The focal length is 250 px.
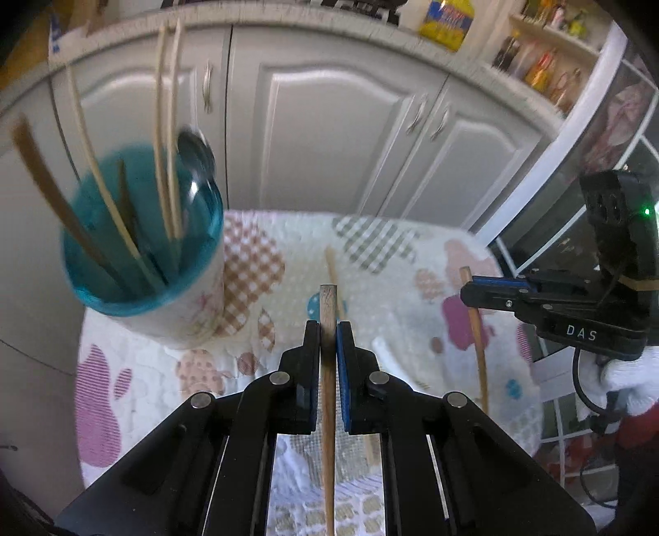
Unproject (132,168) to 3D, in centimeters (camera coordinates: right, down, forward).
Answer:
(-14.9, -7.8, 14.1)

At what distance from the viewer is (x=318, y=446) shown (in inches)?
7.29

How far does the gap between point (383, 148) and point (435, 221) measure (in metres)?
0.405

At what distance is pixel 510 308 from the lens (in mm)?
140

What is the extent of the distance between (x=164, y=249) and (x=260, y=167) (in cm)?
47.6

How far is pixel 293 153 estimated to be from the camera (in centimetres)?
54.8

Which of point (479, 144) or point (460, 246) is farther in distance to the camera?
point (479, 144)

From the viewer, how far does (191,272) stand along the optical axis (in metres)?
0.126

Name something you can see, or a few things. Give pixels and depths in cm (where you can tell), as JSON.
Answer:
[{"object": "white spoon", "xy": [382, 346], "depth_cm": 25.3}, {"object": "floral cup", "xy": [181, 313], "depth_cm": 13.5}, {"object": "wooden chopstick", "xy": [328, 296]}]

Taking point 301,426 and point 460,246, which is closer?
point 301,426

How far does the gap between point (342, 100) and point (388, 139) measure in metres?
0.157

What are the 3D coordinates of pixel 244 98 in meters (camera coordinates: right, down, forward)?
(-0.161, -0.340, 0.402)

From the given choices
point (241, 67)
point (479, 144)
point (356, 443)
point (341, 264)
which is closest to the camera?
point (356, 443)

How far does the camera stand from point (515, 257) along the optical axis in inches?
30.38

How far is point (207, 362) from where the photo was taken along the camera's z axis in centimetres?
20.4

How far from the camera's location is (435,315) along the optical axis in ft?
0.949

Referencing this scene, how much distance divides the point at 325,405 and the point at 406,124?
23.34 inches

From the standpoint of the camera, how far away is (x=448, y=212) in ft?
2.684
